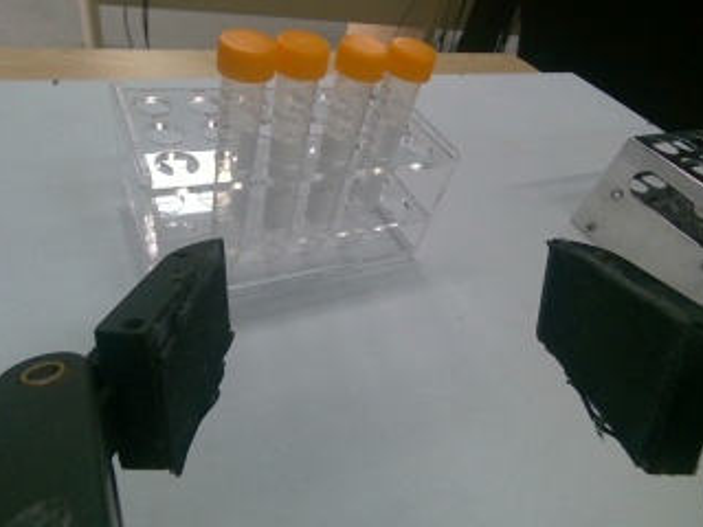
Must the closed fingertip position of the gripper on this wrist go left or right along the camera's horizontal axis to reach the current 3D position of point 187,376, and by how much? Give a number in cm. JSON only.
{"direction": "left", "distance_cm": 3.2}

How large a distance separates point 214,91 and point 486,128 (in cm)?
29.2

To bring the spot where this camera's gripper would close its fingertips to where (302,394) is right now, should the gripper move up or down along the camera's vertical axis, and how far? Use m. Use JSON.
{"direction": "down", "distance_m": 0.055}

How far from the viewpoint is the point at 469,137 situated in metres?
0.43

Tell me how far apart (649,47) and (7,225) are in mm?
1298

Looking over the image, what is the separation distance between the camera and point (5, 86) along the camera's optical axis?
1.050 ft

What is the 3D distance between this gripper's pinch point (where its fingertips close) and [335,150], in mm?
114

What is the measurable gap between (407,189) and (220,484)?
16.3 centimetres

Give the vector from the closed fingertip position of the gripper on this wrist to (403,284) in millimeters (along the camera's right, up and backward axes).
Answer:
(23, -10, -163)

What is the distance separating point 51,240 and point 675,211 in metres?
0.37

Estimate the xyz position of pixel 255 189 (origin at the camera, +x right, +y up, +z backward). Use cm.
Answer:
(-4.2, 3.2, -20.8)

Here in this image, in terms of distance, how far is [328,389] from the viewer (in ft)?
0.70

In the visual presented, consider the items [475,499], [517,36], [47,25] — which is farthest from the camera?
[47,25]

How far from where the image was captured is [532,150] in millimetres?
441

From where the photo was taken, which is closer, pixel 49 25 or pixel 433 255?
pixel 433 255

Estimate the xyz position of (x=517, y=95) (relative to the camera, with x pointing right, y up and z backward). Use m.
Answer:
(0.183, 0.186, -0.531)

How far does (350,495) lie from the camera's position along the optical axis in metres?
0.18

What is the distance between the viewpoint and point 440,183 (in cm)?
35.5

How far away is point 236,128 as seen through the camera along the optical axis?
18.3cm

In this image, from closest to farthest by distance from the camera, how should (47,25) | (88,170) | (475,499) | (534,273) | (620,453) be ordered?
(475,499)
(620,453)
(88,170)
(534,273)
(47,25)

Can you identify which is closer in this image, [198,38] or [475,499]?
[475,499]

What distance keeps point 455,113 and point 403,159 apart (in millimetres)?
254

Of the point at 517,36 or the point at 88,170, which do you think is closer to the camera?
the point at 88,170

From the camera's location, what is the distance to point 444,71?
0.58m

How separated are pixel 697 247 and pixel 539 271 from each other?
3.64 inches

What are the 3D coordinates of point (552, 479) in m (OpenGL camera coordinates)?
(0.087, -0.094, -0.209)

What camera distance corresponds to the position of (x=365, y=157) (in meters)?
0.23
